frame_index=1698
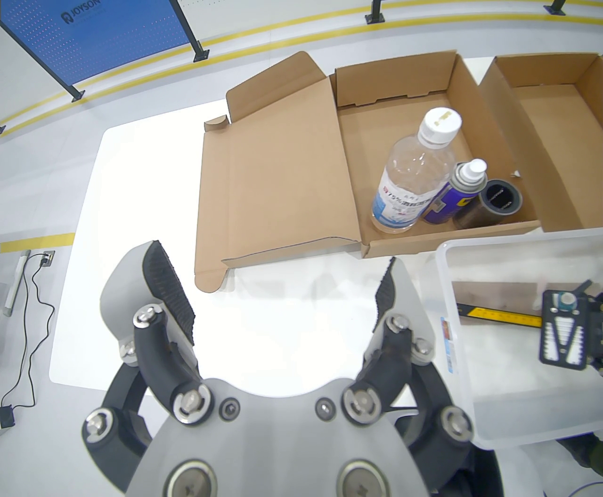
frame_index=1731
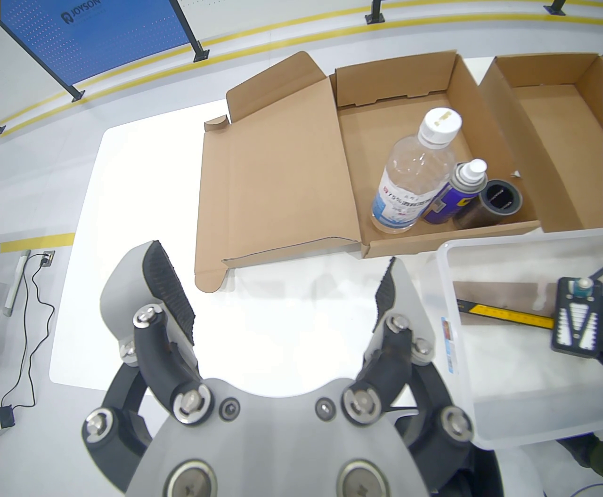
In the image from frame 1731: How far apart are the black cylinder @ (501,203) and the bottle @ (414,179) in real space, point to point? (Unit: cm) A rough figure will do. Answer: 15 cm
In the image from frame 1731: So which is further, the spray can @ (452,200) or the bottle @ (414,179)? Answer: The spray can
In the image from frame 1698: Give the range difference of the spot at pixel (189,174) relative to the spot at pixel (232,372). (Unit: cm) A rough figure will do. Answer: 12 cm
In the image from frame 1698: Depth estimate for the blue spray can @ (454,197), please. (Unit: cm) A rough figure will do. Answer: 27 cm
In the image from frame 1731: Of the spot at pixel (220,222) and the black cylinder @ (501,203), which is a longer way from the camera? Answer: The spot at pixel (220,222)
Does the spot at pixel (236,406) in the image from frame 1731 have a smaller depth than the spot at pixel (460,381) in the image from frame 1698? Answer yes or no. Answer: Yes
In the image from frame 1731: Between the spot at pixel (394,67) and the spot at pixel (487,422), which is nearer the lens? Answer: The spot at pixel (487,422)
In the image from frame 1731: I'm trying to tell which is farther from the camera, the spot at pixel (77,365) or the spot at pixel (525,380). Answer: The spot at pixel (77,365)
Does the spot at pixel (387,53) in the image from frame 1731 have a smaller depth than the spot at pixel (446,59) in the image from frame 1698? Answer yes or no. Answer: No
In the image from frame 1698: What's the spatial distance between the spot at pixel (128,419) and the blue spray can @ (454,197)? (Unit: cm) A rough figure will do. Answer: 35 cm
